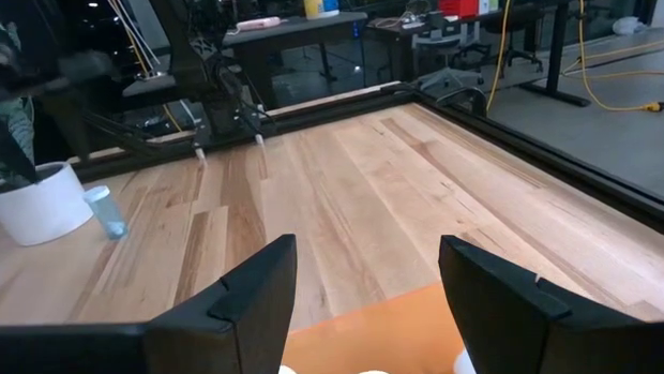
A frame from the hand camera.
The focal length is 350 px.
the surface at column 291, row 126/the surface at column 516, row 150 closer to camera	The surface at column 516, row 150
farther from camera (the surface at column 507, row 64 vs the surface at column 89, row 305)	The surface at column 507, row 64
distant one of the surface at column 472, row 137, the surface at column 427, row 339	The surface at column 472, row 137
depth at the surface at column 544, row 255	27.4 cm
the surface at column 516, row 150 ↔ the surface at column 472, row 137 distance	7.3 cm
